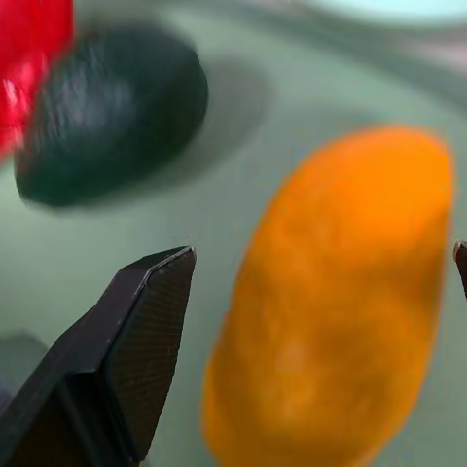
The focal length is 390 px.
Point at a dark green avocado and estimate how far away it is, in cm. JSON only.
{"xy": [119, 107], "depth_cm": 13.6}
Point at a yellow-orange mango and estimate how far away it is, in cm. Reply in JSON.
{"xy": [317, 365], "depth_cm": 8.8}
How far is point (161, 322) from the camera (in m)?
0.08
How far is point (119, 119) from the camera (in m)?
0.14
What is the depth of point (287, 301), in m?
0.09
